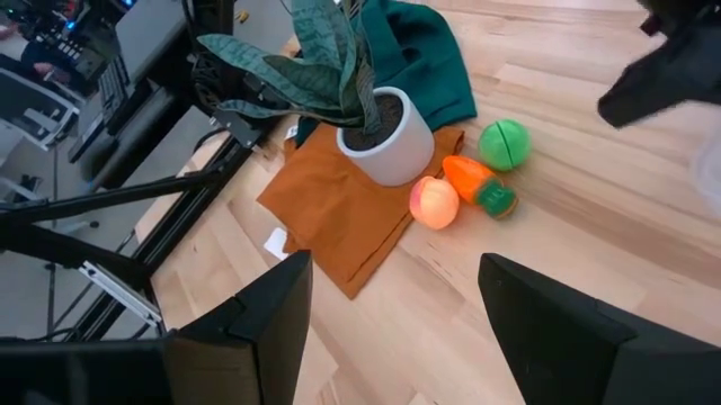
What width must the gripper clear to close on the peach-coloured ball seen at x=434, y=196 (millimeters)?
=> 50 mm.
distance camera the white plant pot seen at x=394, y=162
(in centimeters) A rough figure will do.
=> 41 cm.
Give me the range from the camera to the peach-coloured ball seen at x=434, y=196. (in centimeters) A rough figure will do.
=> 36 cm.
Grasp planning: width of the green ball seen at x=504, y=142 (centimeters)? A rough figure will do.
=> 5 cm.
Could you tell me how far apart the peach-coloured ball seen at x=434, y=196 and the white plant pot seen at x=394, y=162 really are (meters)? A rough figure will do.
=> 0.07 m.
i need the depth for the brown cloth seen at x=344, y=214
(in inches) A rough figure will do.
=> 18 in.
